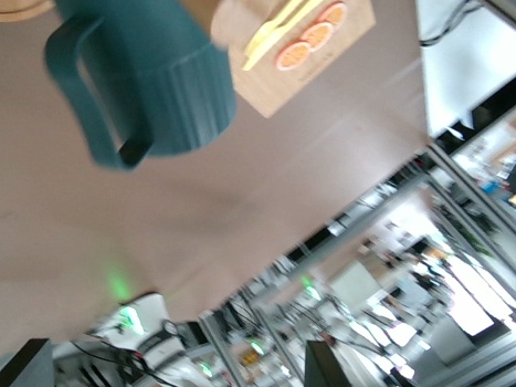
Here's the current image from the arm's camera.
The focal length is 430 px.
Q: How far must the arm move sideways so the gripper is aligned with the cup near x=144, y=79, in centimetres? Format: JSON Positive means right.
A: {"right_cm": -1.8}
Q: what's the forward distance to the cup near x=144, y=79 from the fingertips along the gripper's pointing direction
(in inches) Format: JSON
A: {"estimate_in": 1.8}
